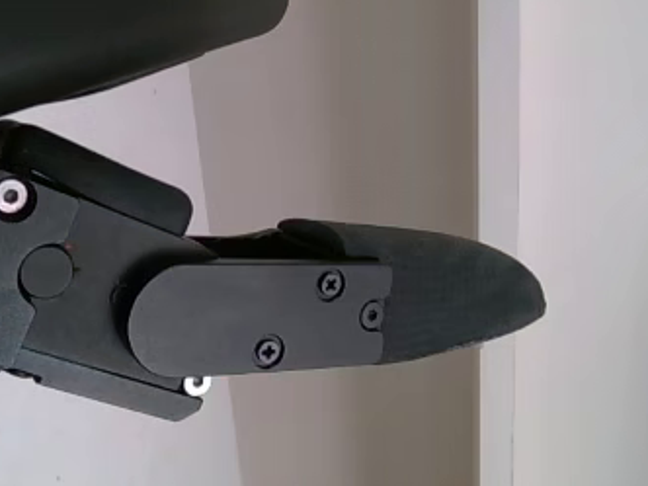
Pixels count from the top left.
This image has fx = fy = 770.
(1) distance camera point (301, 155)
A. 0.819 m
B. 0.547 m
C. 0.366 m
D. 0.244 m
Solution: B. 0.547 m
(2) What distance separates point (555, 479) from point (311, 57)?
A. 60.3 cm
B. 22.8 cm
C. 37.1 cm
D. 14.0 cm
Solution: C. 37.1 cm
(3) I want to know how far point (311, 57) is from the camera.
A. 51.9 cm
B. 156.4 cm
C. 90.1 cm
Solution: A. 51.9 cm
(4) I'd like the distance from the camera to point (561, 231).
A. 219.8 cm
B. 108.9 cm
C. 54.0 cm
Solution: C. 54.0 cm
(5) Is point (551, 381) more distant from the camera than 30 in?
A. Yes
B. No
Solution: B. No
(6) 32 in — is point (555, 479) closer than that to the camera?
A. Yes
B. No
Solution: A. Yes
